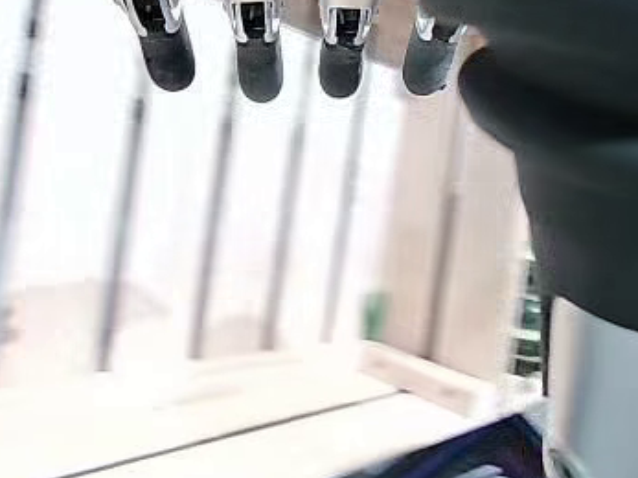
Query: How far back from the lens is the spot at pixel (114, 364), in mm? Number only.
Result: 410
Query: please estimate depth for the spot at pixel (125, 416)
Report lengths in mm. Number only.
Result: 359
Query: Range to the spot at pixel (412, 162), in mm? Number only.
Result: 610
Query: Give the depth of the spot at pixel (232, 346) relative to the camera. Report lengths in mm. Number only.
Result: 488
